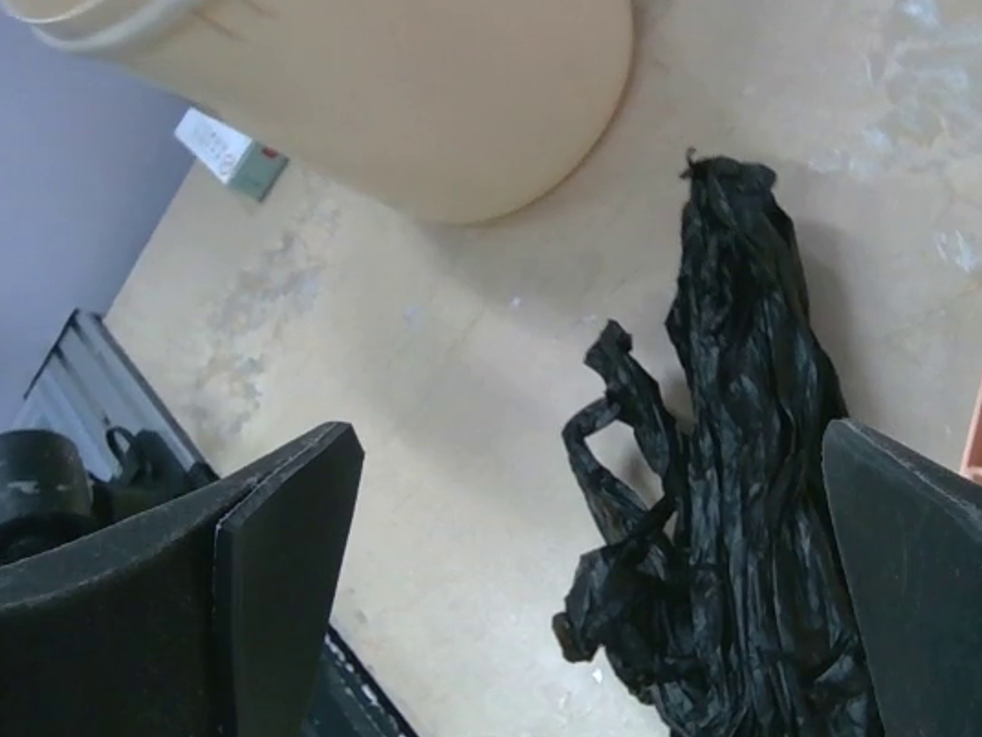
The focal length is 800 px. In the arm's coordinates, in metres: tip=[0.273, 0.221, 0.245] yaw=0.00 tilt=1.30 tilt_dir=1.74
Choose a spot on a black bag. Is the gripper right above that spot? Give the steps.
Black bag: at (709, 600)
Spot straight below the gripper: (877, 550)
Gap right in the picture ≈ -0.043 m
Gap up in the picture ≈ -0.022 m
Picture right, in the arm's axes = (cos(yaw), sin(yaw)) = (cos(0.00), sin(0.00)) = (1.000, 0.000)
Picture up, in the arm's axes = (-sin(yaw), cos(yaw)) = (0.000, 1.000)
Move = gap right * picture right + gap up * picture up = -0.043 * (1.000, 0.000) + (-0.022) * (0.000, 1.000) = (-0.043, -0.022) m
Goal = tip + move = (0.273, 0.221) + (-0.043, -0.022) = (0.230, 0.199) m
Length of the move = sqrt((-0.043)^2 + (-0.022)^2) = 0.048 m
Lined up (within 0.02 m)? 0.048 >= 0.02, so no
